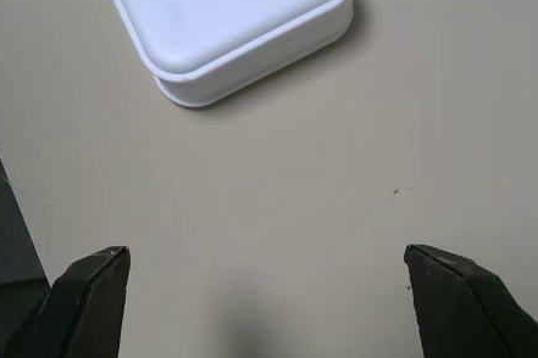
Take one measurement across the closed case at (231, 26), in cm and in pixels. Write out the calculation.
Actual span ≈ 9.0 cm
Endpoints: (126, 26), (348, 26)
Span in pixels = 348 − 126 = 222 px
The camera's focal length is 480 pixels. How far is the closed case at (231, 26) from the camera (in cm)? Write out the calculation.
Depth = focal length × actual span / span in pixels = 480 × 9.0 / 222 = 19.5 cm
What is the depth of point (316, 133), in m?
0.186
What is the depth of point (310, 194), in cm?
18.1
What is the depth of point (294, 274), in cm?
17.5
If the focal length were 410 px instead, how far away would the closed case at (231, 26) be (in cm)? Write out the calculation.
Depth = focal length × actual span / span in pixels = 410 × 9.0 / 222 = 16.6 cm
